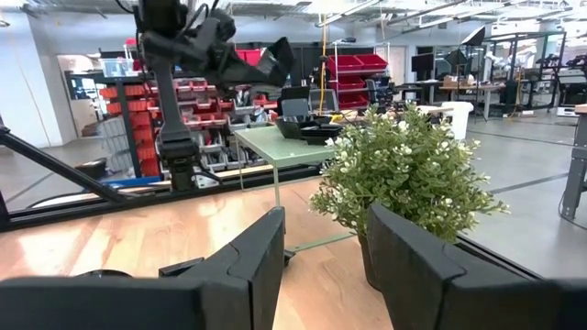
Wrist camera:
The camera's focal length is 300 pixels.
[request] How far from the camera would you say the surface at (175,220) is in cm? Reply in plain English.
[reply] The distance between the camera and the surface at (175,220) comes out to 61.0 cm.
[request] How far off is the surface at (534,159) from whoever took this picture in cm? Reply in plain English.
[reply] The estimated depth of the surface at (534,159) from the camera is 352.2 cm.
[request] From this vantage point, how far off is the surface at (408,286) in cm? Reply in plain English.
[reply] The camera is separated from the surface at (408,286) by 7.4 cm.
